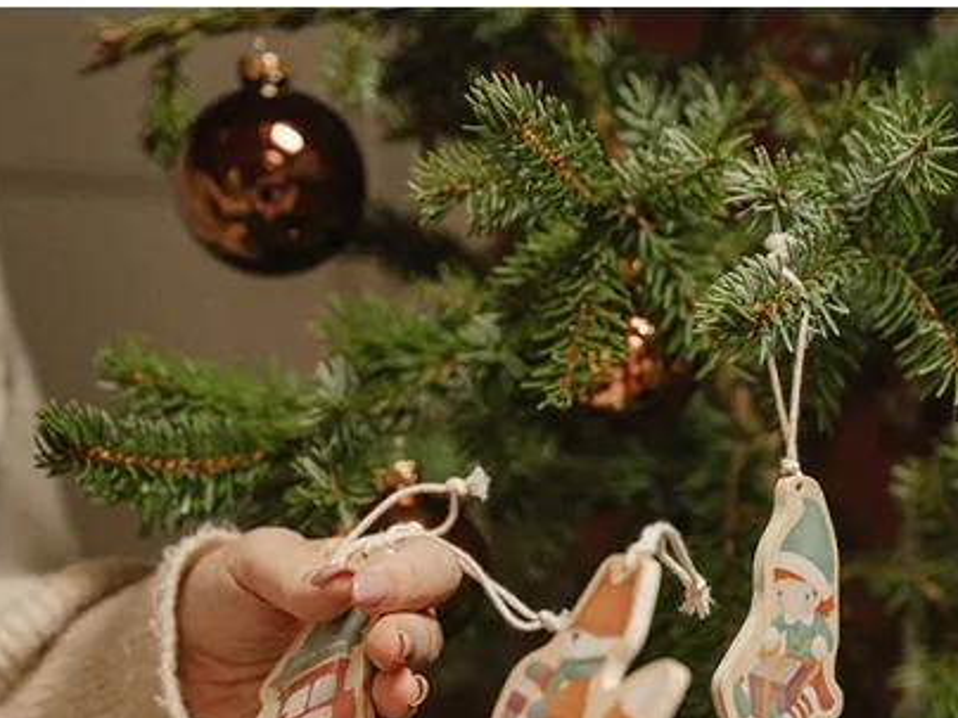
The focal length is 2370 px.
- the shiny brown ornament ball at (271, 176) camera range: 82 cm
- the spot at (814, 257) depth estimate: 70 cm
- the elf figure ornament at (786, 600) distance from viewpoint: 69 cm
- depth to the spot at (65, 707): 80 cm
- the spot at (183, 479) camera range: 77 cm
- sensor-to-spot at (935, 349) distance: 72 cm
